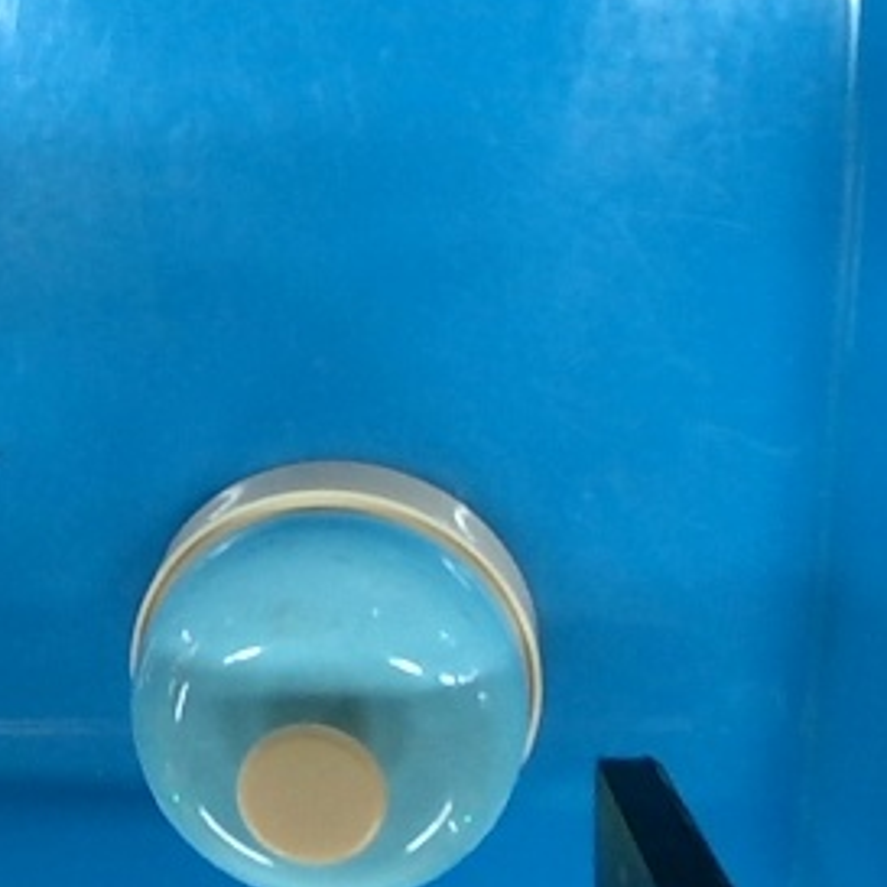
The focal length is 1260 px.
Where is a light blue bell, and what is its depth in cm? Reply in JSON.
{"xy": [333, 674], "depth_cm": 16.9}
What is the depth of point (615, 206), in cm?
18.5
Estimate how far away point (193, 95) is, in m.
0.19
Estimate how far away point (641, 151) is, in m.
0.18
